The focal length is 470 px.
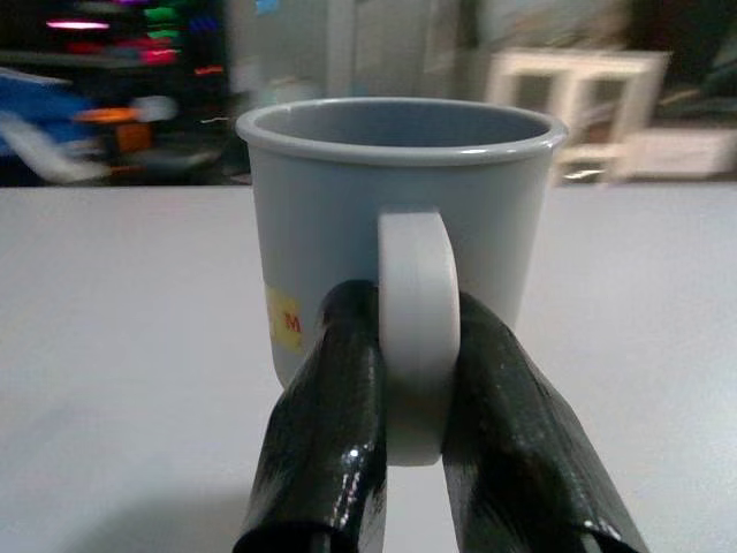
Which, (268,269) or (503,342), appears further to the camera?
(268,269)

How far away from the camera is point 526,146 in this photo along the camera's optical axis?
9.6 centimetres

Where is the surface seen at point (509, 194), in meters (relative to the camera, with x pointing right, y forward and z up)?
(0.030, 0.100, 0.016)

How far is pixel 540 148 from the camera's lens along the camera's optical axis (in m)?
0.100

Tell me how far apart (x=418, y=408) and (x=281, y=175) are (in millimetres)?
60

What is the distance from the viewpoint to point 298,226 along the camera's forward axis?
10.7 cm

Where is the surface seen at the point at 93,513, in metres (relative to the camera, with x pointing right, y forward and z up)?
(-0.121, 0.205, -0.106)

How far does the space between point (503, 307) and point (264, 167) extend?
71 mm

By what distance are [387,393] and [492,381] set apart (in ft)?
0.052

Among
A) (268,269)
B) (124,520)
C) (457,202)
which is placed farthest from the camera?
(124,520)

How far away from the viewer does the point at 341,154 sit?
0.289 feet

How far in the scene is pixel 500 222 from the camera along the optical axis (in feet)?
0.340

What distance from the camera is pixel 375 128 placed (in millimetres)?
163

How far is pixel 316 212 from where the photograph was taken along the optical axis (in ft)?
0.332

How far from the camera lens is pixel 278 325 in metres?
0.133

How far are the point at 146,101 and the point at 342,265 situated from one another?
0.977 m

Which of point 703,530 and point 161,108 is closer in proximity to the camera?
point 703,530

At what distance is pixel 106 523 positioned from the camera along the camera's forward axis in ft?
0.658

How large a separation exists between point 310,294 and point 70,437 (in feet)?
0.680

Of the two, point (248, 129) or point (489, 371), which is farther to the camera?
point (248, 129)

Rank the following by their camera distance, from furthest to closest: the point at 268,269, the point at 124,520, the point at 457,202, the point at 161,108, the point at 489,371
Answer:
the point at 161,108, the point at 124,520, the point at 268,269, the point at 457,202, the point at 489,371

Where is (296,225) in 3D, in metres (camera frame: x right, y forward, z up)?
(-0.017, 0.108, 0.011)

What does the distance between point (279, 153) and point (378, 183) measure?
25 millimetres
